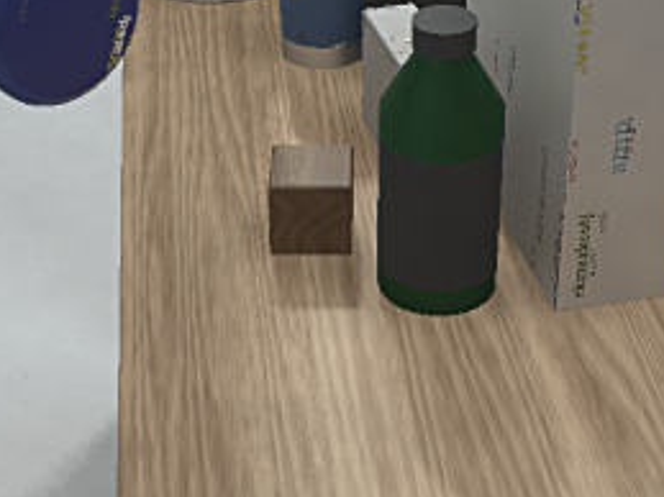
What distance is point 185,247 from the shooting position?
0.82m

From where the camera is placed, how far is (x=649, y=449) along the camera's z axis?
0.69 meters

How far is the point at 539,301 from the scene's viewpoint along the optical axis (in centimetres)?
78.4

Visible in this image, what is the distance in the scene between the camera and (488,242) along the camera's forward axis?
762 millimetres
